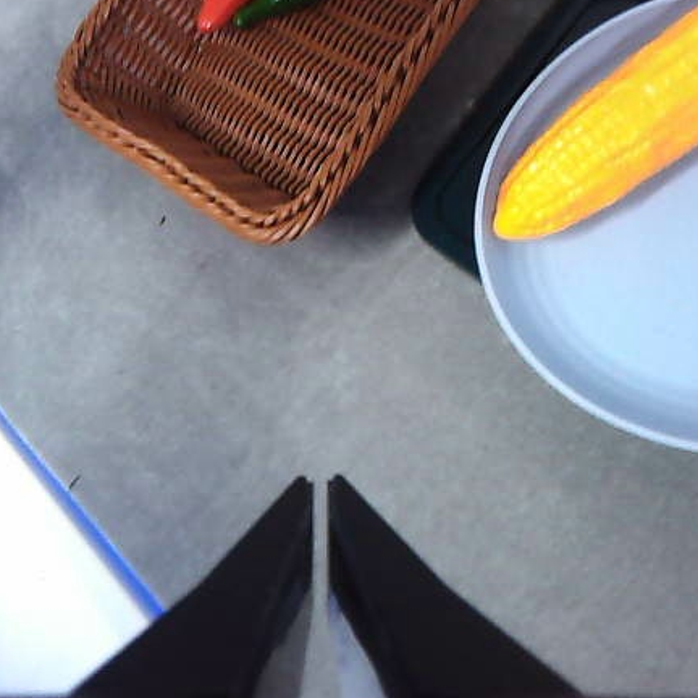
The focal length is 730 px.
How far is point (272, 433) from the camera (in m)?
0.370
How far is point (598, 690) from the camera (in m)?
0.292
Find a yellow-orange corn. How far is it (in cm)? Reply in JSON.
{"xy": [647, 107], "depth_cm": 28.8}
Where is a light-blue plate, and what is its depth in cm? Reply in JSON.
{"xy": [693, 327], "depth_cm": 30.3}
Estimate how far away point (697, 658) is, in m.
0.282
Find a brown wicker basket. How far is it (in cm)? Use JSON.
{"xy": [272, 97], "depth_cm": 40.6}
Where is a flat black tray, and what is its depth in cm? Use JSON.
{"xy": [451, 180], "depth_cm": 36.1}
